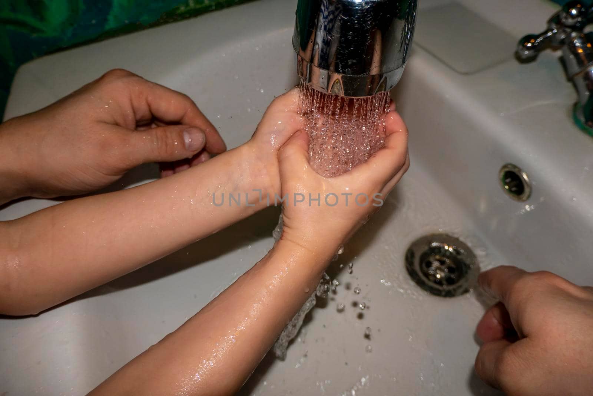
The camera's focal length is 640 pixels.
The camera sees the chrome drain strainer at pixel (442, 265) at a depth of 58.4 centimetres.
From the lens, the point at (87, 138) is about 50.2 centimetres away.
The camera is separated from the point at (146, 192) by 48.7 centimetres.
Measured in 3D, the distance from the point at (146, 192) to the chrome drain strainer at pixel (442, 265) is 27.3 centimetres.
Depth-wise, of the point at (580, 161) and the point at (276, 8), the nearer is the point at (580, 161).
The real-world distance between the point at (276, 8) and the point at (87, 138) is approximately 23.2 centimetres.
